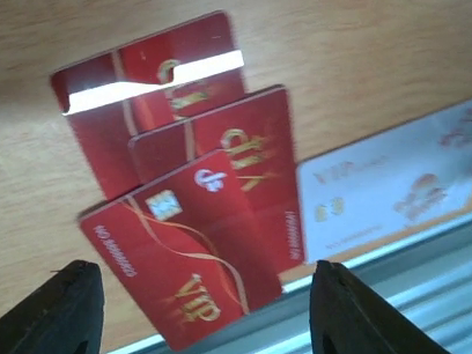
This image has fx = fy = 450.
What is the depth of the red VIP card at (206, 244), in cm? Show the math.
Real size ≈ 5.3 cm
Opposite edges: (125, 286), (254, 221)
Size in pixels = sqrt((254 - 125)^2 + (286 - 221)^2) = 144 px
Distance = focal length * real size / size in pixels = 450 * 5.3 / 144 = 16.6 cm
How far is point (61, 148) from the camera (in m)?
0.13
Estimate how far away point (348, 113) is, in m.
0.16
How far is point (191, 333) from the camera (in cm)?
18.8
